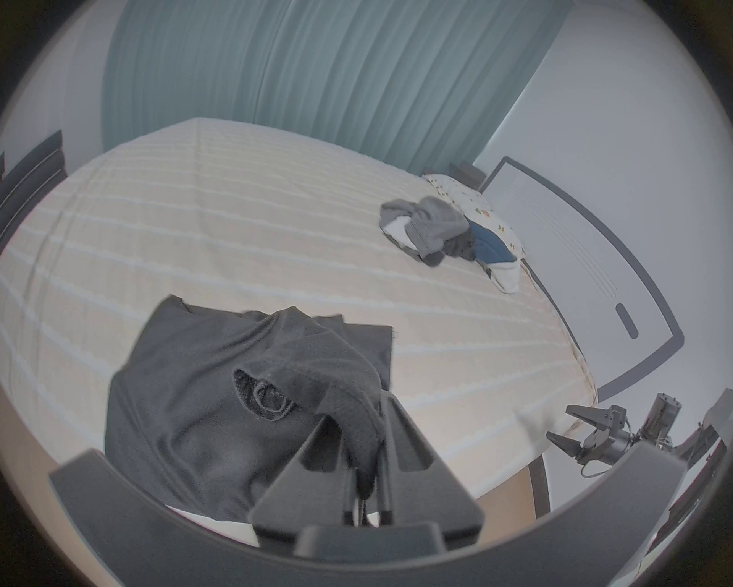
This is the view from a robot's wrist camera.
Prompt: For the log: distance between the surface at (432, 419) and the surface at (423, 213)?
[A] 0.22 m
[B] 0.42 m
Response: B

Prompt: For the log: distance between the surface at (282, 139) and the surface at (438, 337)?
[A] 1.04 m
[B] 2.20 m
[C] 9.74 m
[D] 4.63 m
Response: A

Prompt: For the log: distance between the surface at (447, 389) and the surface at (239, 287)?
[A] 0.16 m
[B] 0.33 m
Response: B

Prompt: I need to know which is nearer the camera, the surface at (239, 287) or the surface at (411, 171).
[A] the surface at (239, 287)
[B] the surface at (411, 171)
Response: A

